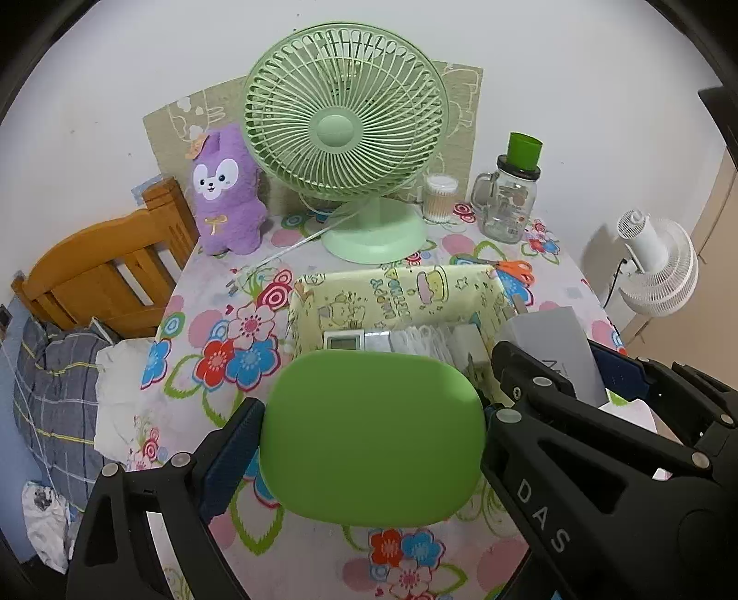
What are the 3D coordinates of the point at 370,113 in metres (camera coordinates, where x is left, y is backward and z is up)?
(0.002, -0.203, 0.187)

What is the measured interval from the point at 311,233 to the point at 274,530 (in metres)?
0.437

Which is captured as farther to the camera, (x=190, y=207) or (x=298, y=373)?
(x=190, y=207)

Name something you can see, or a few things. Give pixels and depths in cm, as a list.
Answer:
- green case (373, 438): 10.1 cm
- yellow box (396, 288): 27.5 cm

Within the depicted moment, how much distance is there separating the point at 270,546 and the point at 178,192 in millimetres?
577

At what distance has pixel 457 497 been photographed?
91mm

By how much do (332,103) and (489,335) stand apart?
0.877 ft

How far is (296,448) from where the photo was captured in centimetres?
9.8

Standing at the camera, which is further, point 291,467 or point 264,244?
point 264,244

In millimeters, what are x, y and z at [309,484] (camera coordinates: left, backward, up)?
(24, -92, -61)

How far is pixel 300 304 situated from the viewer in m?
0.248

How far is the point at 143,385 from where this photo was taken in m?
0.295

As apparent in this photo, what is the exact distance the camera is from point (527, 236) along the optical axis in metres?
0.456

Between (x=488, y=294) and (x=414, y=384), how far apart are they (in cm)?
19.1

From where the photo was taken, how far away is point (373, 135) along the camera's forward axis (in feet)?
0.728

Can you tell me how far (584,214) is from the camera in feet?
1.821

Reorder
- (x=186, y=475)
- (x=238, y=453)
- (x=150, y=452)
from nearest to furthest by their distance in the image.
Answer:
(x=186, y=475)
(x=238, y=453)
(x=150, y=452)

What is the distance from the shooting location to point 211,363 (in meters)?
0.317
